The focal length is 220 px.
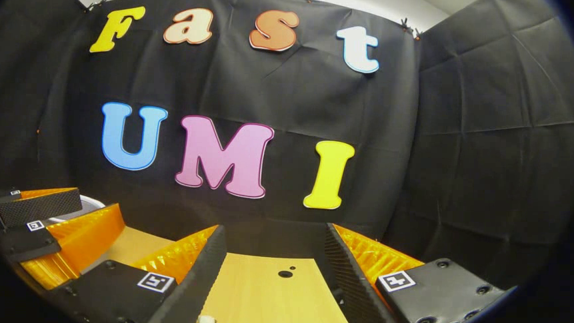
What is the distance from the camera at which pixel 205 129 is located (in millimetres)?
873

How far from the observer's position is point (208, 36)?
0.84m

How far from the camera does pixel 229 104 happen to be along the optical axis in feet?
2.87

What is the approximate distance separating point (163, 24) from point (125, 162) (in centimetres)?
86.6

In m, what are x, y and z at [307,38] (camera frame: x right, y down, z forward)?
(0.115, -0.714, 0.929)

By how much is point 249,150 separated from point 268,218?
364mm

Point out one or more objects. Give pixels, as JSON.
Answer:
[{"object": "desktop", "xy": [271, 311]}]

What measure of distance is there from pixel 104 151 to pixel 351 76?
134.0 cm

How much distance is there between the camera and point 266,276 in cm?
75.6

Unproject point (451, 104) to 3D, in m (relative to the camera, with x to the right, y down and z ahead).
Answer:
(0.769, -0.264, 0.738)

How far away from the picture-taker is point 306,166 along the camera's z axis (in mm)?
949

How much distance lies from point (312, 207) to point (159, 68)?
1.06m

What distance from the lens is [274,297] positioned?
0.61 meters

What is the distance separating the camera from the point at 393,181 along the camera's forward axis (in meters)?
0.98

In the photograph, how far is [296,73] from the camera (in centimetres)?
92.5
